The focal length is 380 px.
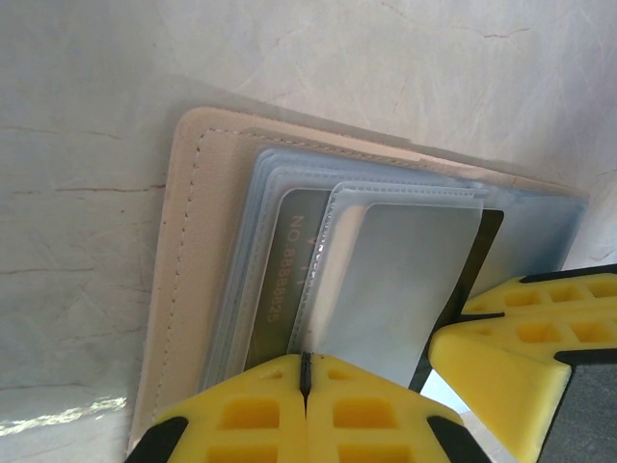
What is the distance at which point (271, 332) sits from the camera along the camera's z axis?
0.089 m

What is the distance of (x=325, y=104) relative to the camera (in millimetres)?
77

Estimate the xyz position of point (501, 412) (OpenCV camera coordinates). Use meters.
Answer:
(0.055, 0.050, 0.104)

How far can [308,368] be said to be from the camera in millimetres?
79

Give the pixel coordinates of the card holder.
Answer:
[193, 289]

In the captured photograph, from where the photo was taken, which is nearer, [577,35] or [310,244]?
[310,244]

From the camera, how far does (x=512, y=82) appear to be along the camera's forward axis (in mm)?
102

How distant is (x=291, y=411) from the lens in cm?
6.4

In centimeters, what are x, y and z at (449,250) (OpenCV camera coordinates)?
(4.3, 0.5, 11.0)

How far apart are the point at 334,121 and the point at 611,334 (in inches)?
3.57

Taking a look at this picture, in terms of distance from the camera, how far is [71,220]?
2.48 inches

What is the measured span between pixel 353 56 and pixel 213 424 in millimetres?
73

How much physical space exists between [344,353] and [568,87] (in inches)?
4.18

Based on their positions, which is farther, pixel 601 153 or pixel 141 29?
pixel 601 153

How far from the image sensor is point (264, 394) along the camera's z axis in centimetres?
7.0

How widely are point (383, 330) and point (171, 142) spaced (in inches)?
3.06

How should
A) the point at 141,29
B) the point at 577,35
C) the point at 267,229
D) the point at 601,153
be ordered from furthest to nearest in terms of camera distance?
1. the point at 601,153
2. the point at 577,35
3. the point at 267,229
4. the point at 141,29

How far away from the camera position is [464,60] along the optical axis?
0.297 feet
